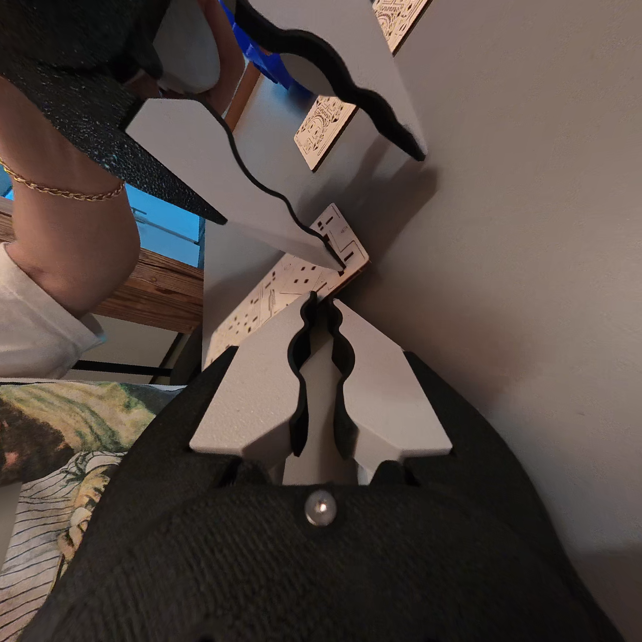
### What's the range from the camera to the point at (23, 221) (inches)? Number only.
7.9

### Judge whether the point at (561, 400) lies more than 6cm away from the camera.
Yes

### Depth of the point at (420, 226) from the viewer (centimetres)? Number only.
13.7

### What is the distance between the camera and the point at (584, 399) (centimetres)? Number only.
7.7

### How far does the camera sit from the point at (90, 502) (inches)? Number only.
9.7

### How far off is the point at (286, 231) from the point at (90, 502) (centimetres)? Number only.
31.1

